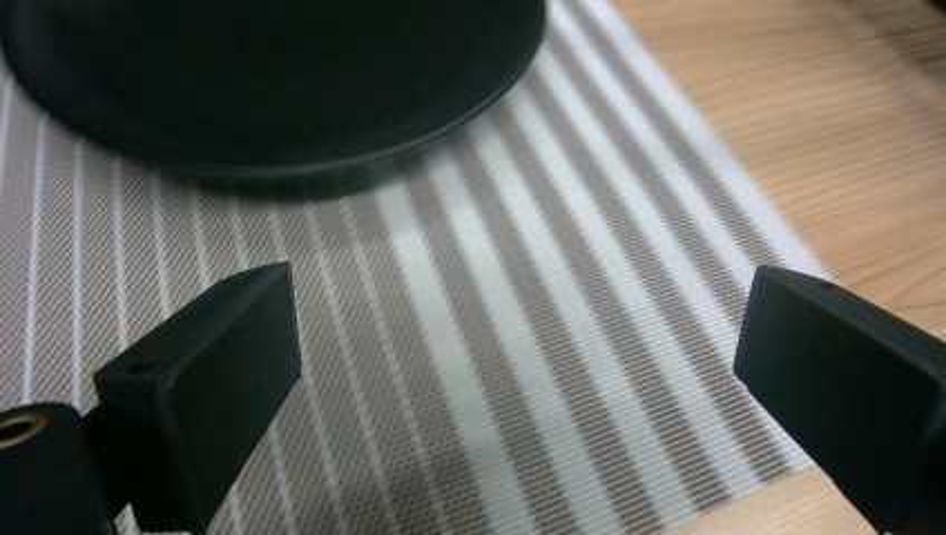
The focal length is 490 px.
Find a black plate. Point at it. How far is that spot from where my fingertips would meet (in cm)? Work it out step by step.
Where the fingertips would meet: at (514, 300), depth ≈ 11.4 cm
Black plate: at (280, 90), depth ≈ 19.7 cm
Ahead = object depth - fingertip depth = 19.7 - 11.4 = 8.3 cm
Right of the fingertips ≈ -8.8 cm
Down from the fingertips ≈ -8.0 cm
Distance = sqrt(ahead^2 + right^2 + down^2) = sqrt(8.3^2 + (-8.8)^2 + (-8.0)^2) = 14.5 cm
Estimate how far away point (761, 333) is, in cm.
8.6
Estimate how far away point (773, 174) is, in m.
0.205
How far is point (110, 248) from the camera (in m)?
0.163
